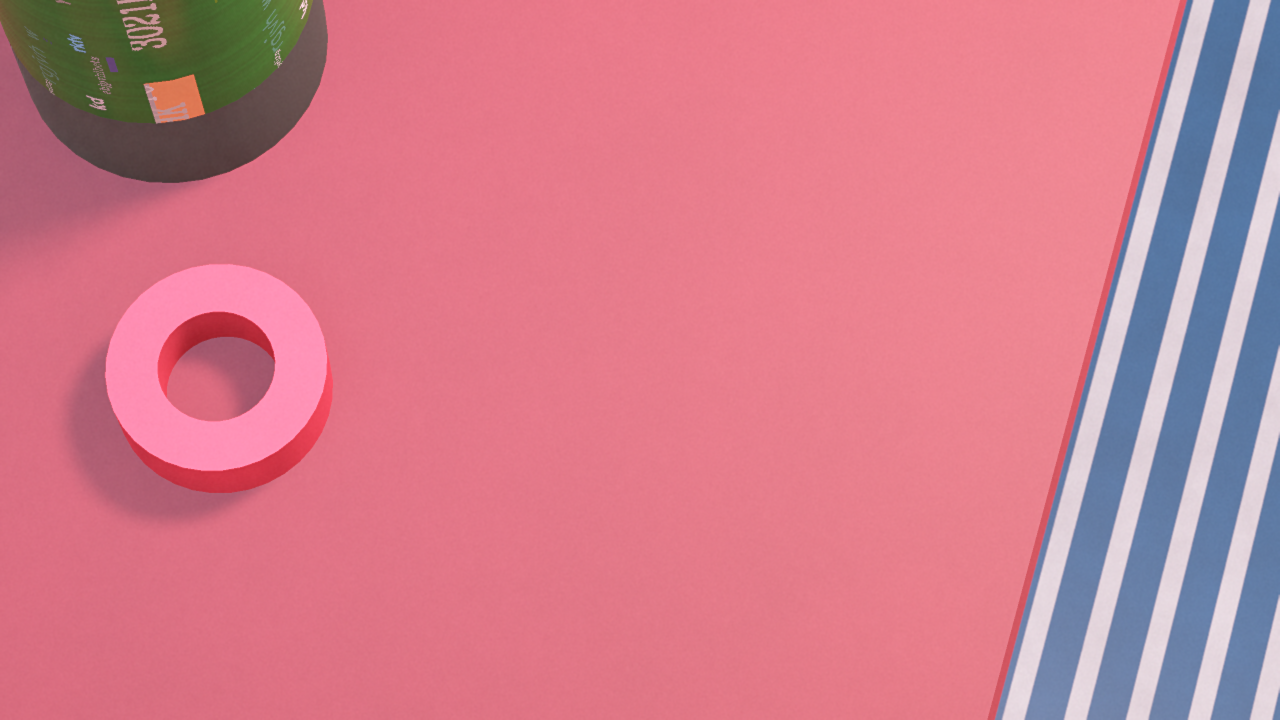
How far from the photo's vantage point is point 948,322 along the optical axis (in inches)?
35.19

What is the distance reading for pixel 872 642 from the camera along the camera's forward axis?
86.1 cm

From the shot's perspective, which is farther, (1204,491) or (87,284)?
(1204,491)

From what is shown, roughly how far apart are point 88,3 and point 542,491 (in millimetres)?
182

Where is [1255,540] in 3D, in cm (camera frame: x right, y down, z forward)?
(35.9, 10.5, 186.7)

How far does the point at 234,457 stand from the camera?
85.9 centimetres

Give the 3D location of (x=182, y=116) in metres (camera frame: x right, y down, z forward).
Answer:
(-0.124, -0.066, 0.869)

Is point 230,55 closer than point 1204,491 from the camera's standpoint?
Yes

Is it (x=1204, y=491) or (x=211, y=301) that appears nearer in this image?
(x=211, y=301)

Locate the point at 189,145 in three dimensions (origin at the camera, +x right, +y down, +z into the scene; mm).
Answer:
(-125, -59, 887)

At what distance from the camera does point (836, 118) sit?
916mm

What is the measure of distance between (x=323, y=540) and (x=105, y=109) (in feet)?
0.429

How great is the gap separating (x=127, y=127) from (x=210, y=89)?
0.030 metres

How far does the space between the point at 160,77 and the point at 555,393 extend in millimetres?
139

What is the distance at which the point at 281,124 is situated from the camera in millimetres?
906

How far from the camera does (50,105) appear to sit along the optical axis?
88.7 centimetres

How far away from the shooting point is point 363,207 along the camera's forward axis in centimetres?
90.6

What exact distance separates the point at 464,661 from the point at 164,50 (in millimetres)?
180

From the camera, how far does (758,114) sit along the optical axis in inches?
36.08

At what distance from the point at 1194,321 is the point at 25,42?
117.6cm

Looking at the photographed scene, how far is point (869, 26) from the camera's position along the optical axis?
927mm
